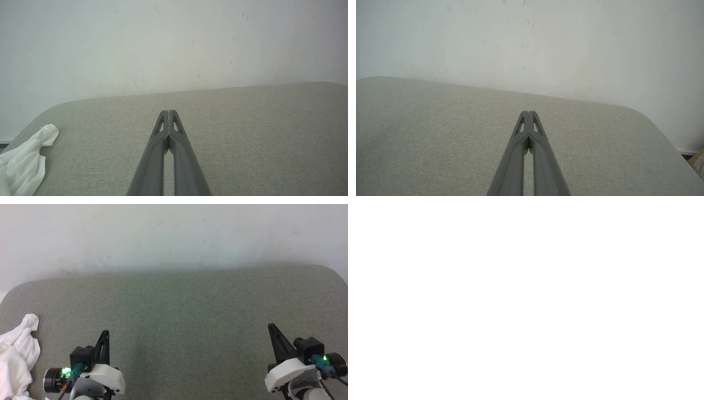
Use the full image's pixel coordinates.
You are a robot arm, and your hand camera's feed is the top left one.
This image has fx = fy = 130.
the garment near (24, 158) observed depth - 21.7 cm
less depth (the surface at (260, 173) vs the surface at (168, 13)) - the surface at (260, 173)
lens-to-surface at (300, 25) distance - 46.1 cm
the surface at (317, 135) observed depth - 24.9 cm
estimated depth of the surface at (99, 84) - 55.5 cm
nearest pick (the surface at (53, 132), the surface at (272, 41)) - the surface at (53, 132)
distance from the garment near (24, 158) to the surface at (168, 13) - 48.6 cm
